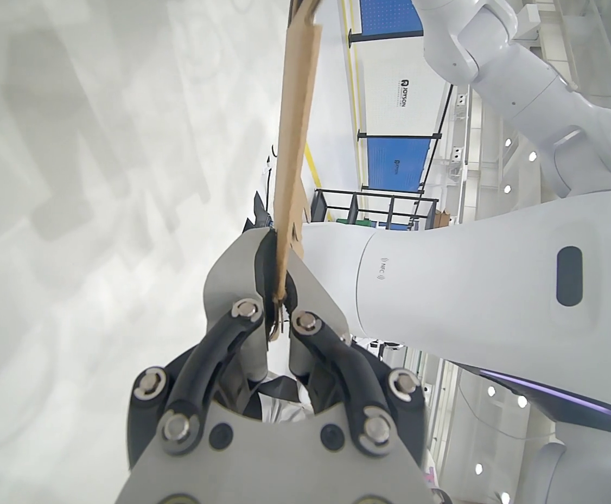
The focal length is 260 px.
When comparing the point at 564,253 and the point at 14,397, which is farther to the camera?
the point at 564,253

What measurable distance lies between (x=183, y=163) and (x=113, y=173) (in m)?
0.077

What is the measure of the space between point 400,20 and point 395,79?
65.2cm

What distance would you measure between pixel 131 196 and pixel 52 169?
0.195ft

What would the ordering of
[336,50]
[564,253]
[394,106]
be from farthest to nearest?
[394,106], [336,50], [564,253]

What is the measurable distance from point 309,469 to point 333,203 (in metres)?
2.925

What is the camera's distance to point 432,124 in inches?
129.40

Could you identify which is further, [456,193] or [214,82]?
[456,193]

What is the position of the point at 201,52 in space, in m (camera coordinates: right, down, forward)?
(-0.102, -0.198, 0.241)

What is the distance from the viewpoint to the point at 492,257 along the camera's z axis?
1.205ft

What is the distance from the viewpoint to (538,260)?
327 millimetres

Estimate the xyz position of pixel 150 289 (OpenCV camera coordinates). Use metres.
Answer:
(-0.145, 0.036, 0.230)

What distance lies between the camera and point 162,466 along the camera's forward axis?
0.048m

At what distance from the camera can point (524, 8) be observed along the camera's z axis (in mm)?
3811

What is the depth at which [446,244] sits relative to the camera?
1.381ft

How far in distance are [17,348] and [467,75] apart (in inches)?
22.48

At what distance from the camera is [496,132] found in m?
5.044

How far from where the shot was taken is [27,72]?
116 mm

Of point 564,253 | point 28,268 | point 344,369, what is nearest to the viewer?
point 344,369

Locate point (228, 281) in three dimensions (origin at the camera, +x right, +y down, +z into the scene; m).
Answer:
(-0.031, 0.012, 0.103)

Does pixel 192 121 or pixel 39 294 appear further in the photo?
pixel 192 121

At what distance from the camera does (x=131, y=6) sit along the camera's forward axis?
0.540 ft

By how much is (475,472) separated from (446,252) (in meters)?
5.058
